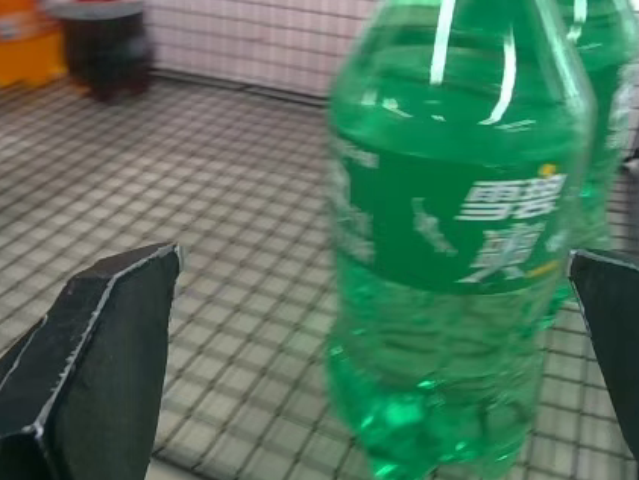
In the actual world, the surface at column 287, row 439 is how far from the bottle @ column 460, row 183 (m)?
0.112 m
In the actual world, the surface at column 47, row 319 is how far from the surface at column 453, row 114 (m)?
0.083 m
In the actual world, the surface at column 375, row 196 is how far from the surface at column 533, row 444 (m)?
0.113 m
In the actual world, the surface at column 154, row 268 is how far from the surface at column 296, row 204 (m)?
0.218 m
